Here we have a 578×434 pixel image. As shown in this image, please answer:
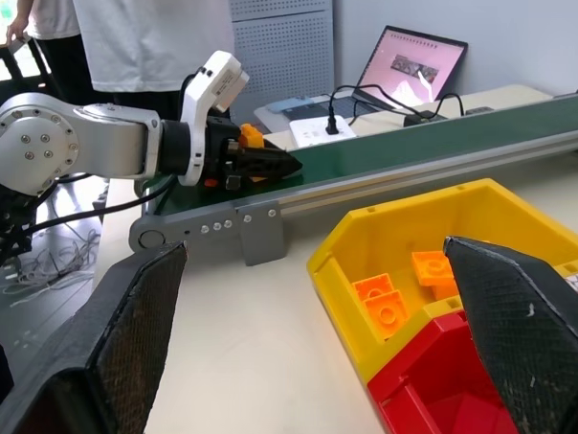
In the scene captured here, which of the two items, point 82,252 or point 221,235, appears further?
point 82,252

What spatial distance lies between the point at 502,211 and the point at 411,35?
923mm

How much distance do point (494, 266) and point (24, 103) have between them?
11.98 inches

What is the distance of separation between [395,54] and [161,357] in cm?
120.7

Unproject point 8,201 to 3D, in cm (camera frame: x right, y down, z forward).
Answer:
(-20.9, -1.1, 27.2)

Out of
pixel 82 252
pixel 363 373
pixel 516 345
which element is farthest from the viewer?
pixel 82 252

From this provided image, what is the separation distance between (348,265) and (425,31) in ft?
3.112

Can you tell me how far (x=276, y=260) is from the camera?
1.244 feet

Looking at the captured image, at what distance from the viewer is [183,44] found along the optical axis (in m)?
0.911

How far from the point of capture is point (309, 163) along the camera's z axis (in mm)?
393

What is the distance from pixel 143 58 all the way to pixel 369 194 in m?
0.782

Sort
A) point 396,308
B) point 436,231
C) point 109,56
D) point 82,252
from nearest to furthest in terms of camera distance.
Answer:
point 396,308 < point 436,231 < point 109,56 < point 82,252

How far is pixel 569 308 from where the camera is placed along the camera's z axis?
2.56 inches

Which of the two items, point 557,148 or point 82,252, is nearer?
point 557,148

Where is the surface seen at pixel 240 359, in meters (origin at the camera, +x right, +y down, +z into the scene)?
(-0.038, 0.112, 0.292)

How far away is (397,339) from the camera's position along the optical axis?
8.88 inches

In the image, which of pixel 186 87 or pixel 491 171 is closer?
pixel 186 87

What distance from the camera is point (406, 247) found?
330mm

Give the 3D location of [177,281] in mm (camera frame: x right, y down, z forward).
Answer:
(-28, 16, 94)

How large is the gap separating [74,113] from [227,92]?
118mm

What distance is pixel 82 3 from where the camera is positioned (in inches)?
34.63

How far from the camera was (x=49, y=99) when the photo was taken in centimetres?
27.4

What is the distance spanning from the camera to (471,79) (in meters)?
0.913
